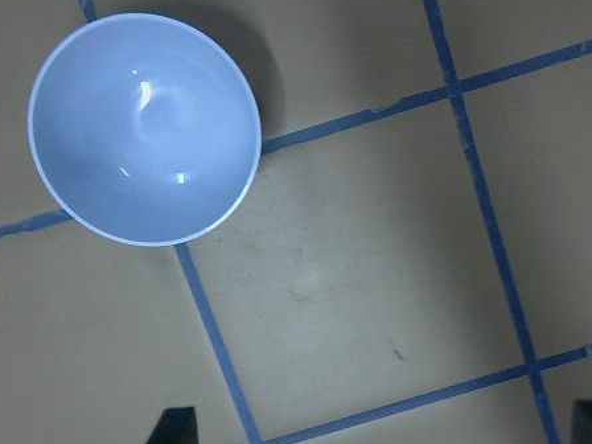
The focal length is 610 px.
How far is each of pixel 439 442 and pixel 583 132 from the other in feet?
0.89

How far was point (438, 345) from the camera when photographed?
0.49 meters

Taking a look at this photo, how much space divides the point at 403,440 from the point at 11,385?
31.7cm

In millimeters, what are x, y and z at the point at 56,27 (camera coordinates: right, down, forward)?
(-172, -140, 445)

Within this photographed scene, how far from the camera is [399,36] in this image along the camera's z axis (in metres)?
0.44

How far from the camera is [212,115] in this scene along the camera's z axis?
0.44m

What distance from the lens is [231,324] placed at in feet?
1.60

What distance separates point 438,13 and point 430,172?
0.12m

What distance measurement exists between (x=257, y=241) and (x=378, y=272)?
9.7 cm

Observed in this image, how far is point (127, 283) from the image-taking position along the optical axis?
48.3 centimetres

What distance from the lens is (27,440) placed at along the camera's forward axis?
1.686ft

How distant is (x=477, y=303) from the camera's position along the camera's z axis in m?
0.48

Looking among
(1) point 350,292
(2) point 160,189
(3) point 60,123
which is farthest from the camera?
(1) point 350,292

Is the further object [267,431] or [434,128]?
[267,431]

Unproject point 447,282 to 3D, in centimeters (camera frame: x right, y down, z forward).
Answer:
(11.8, 4.7, 47.5)

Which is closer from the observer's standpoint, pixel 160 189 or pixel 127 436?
pixel 160 189

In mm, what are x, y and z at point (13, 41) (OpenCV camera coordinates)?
(-203, -130, 448)

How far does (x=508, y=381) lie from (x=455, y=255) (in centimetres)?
11.5

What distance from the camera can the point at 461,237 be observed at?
46.7cm

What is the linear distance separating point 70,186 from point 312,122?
0.17m

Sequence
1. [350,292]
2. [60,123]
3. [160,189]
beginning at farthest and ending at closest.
[350,292]
[160,189]
[60,123]

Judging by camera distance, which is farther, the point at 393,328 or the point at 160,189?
the point at 393,328

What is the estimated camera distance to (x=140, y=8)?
0.44 meters
